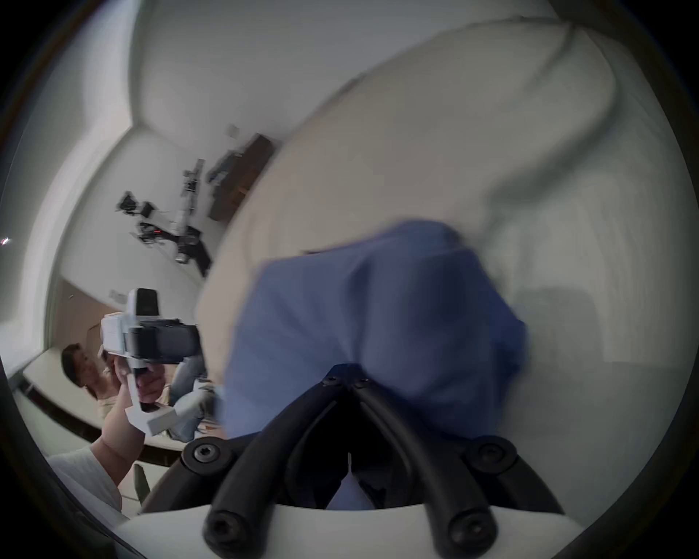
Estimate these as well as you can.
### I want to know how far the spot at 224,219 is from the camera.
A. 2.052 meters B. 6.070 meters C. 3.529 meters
A

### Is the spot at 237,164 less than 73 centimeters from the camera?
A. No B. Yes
A

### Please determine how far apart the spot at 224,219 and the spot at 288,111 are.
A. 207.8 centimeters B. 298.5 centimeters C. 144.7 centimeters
C

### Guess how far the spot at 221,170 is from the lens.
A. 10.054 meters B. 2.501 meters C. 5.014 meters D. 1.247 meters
D

